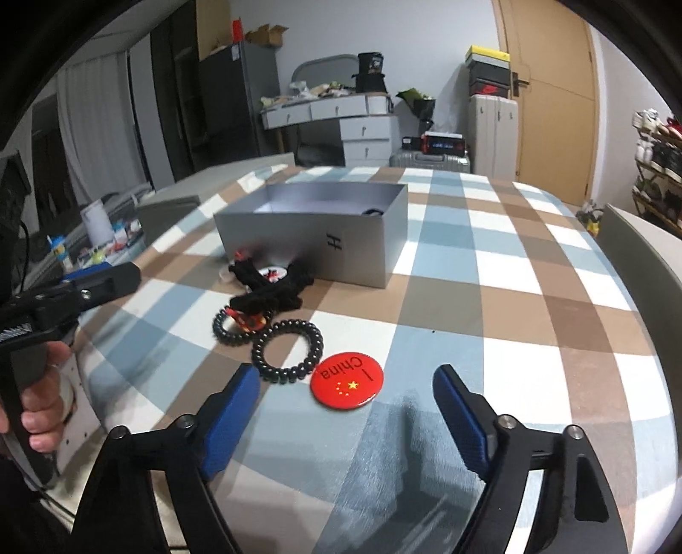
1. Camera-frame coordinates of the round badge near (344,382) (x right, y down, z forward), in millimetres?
(-2, 49, 146)
